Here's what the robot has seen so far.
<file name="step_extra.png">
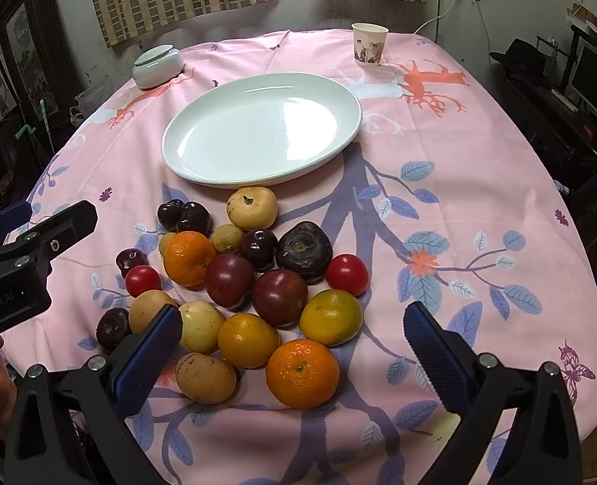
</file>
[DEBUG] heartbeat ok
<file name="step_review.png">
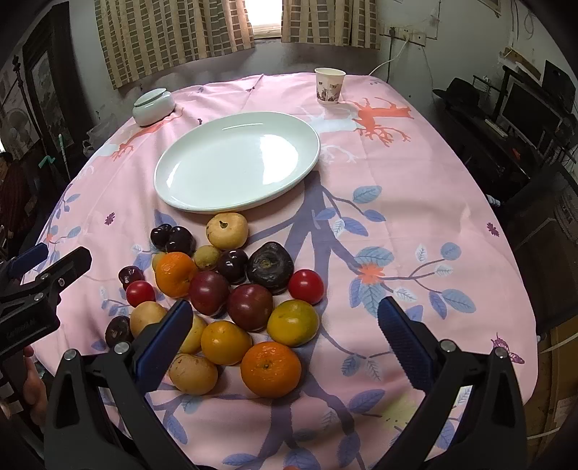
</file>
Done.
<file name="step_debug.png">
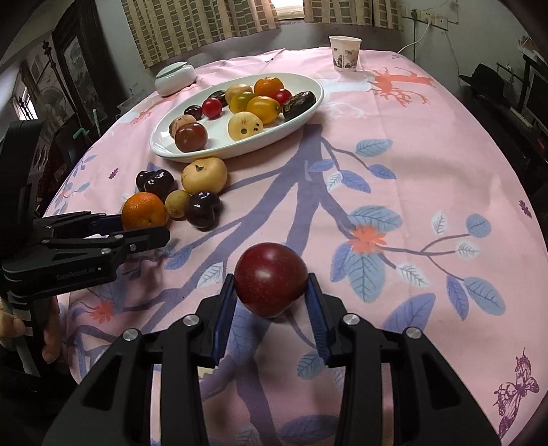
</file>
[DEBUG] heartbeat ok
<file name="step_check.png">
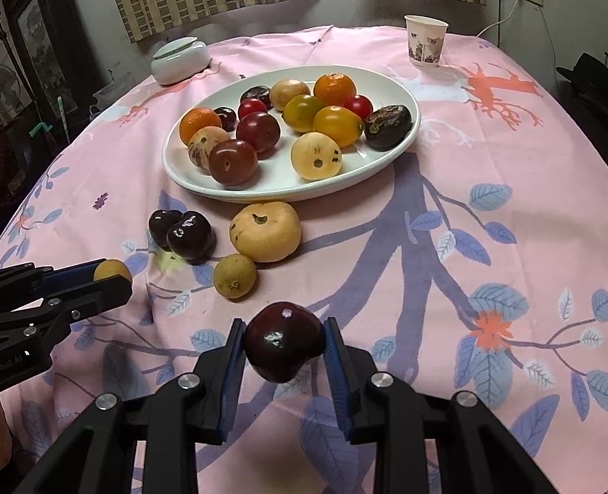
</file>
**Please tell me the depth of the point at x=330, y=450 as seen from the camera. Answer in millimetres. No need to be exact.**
116 millimeters

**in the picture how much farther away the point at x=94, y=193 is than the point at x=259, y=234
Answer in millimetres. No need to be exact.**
119 millimeters

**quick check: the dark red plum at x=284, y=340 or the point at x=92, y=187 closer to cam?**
the dark red plum at x=284, y=340

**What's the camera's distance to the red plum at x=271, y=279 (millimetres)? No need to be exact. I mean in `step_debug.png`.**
98 millimeters

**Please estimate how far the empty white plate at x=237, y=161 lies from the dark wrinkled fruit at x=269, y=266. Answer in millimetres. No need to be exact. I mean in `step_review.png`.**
201 millimeters

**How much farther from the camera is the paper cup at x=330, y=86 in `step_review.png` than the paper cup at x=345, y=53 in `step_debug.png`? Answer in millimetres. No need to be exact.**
82 millimeters

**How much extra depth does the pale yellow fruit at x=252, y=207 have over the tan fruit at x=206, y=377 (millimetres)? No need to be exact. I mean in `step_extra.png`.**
84 millimeters

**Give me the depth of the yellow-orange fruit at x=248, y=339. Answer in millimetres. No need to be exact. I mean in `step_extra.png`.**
157 millimeters

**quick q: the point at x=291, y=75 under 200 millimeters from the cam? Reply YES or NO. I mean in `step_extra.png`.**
NO

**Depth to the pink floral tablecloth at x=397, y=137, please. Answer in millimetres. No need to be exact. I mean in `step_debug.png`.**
195 millimeters

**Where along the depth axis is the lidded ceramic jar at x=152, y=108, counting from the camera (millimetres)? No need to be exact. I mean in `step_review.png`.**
471 millimeters

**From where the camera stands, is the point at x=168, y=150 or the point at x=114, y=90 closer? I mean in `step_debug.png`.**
the point at x=168, y=150

